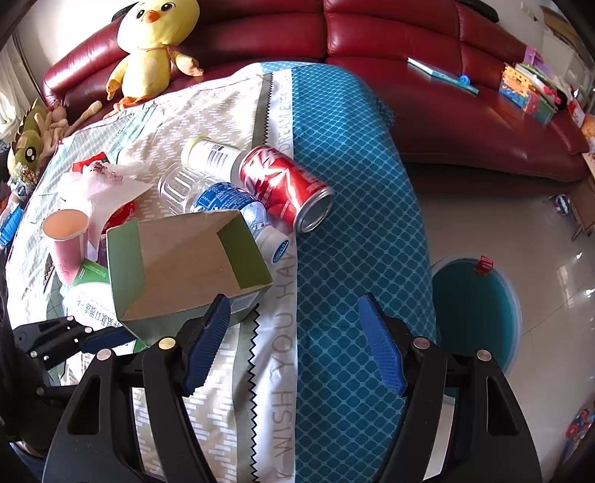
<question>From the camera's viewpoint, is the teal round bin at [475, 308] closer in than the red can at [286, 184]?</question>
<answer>No.</answer>
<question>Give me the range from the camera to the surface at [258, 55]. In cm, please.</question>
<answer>70.4 cm.</answer>
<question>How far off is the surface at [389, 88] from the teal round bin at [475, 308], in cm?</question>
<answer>63.4 cm.</answer>
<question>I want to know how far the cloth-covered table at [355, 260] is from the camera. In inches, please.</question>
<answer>9.1 in.</answer>
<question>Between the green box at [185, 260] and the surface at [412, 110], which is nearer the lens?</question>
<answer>The green box at [185, 260].</answer>
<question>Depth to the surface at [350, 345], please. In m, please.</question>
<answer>0.192 m.</answer>
